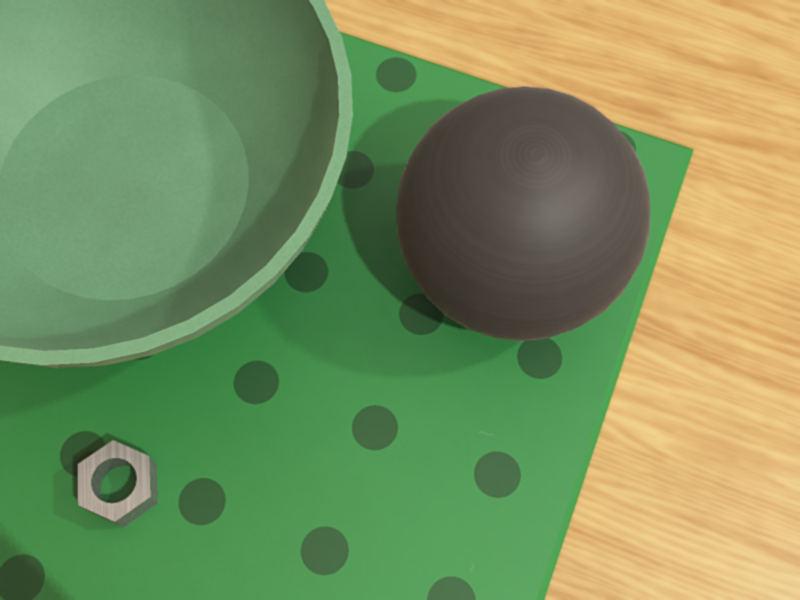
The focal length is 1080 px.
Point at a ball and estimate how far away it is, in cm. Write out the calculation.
Location: (523, 213)
Endpoints: (433, 302), (612, 123)
Apparent size = √((612 - 433)² + (302 - 123)²) = 253 px
Real size ≈ 5.4 cm
Distance from the camera = focal length × real size / apparent size = 1080 × 5.4 / 253 = 23.1 cm
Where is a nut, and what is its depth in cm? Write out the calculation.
Location: (96, 475)
Endpoints: (78, 466), (157, 501)
Apparent size = √((157 - 78)² + (501 - 466)²) = 86 px
Real size ≈ 1.9 cm
Distance from the camera = focal length × real size / apparent size = 1080 × 1.9 / 86 = 23.9 cm
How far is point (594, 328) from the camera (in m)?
0.264
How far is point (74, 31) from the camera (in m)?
0.279
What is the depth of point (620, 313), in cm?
26.5
